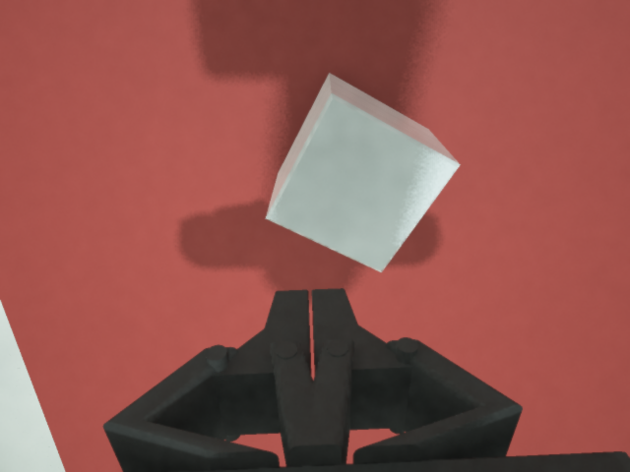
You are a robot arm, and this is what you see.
From the camera's viewpoint, the closer of the cube @ (358, 175) and pixel (484, 226) is the cube @ (358, 175).
Pixel (536, 279) lies at roughly 199mm from the camera.
Pixel (100, 449) and the cube @ (358, 175) are 261mm apart.
In camera coordinates, pixel (100, 449) has a depth of 269mm.
Of pixel (546, 325) and pixel (377, 82), the more distant from the viewpoint is pixel (546, 325).
